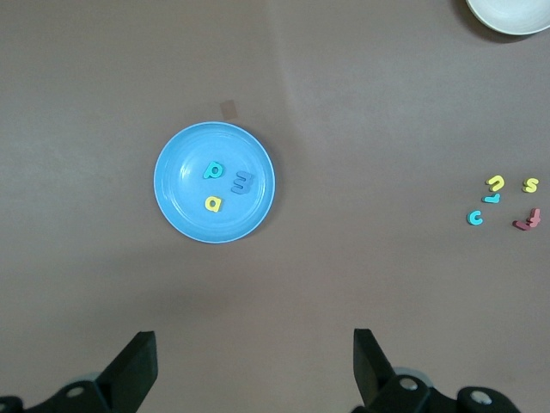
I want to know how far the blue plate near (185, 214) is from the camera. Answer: 0.566 m.
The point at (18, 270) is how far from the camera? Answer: 0.580 m.
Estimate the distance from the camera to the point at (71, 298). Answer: 0.588 m.
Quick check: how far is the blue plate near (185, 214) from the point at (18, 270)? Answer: 0.315 m.
